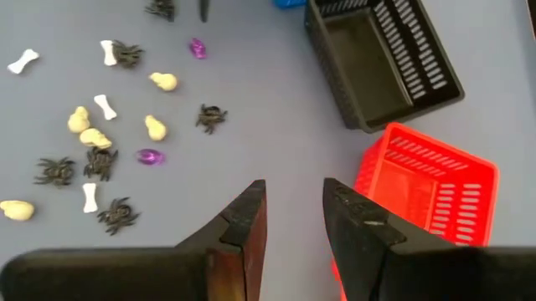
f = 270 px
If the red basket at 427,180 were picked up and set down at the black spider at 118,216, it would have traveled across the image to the left.
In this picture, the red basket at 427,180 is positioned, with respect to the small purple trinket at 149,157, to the right.
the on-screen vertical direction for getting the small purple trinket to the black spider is down
